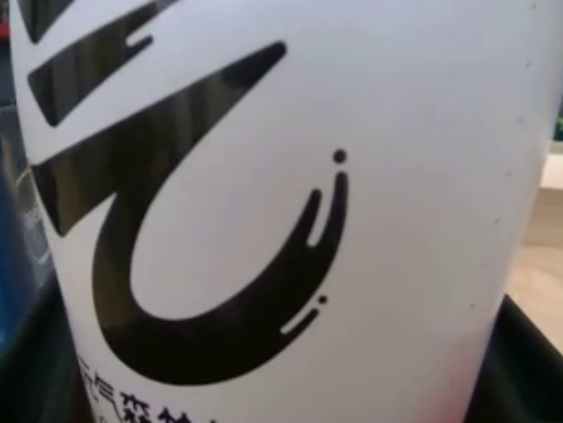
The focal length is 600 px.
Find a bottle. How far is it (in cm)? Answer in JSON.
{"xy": [275, 213], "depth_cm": 6.0}
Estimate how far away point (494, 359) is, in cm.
9.1
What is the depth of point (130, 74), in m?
0.06
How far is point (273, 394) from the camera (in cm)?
7.0
